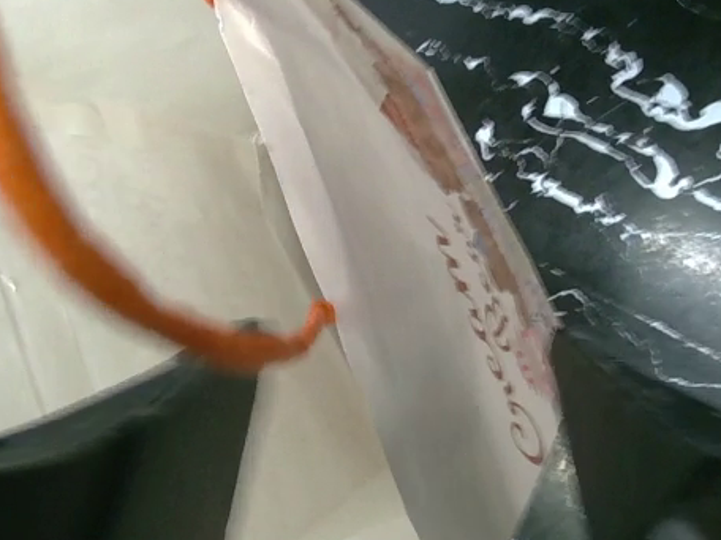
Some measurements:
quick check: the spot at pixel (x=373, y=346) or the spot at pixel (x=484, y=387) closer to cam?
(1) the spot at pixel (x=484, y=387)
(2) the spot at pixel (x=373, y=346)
2

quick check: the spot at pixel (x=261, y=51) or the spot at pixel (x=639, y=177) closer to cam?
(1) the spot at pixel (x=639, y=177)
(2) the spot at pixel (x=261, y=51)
2

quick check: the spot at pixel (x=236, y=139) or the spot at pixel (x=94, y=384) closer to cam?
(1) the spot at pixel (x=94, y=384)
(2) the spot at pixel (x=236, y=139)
1

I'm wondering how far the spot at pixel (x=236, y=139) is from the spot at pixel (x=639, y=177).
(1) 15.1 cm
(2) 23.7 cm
2

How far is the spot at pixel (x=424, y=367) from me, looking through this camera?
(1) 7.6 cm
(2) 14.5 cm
2

